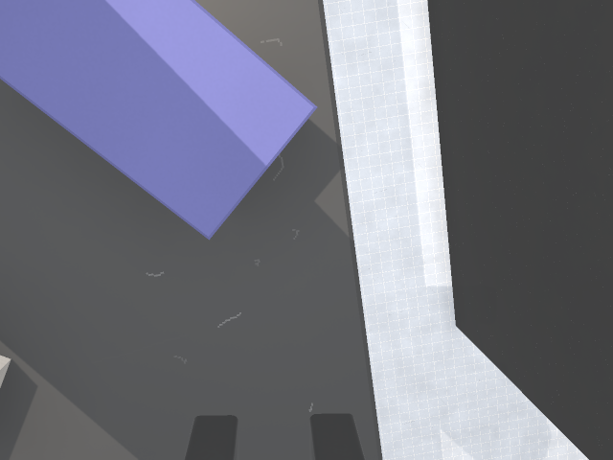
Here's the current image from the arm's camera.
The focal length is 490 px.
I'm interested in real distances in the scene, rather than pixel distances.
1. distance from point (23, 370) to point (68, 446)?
34 millimetres.
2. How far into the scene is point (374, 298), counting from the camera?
1100 millimetres.
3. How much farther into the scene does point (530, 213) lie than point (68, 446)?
557 millimetres.
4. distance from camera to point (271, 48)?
159 millimetres.
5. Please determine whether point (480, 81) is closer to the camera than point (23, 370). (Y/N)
N.
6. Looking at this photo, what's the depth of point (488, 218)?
874 millimetres.
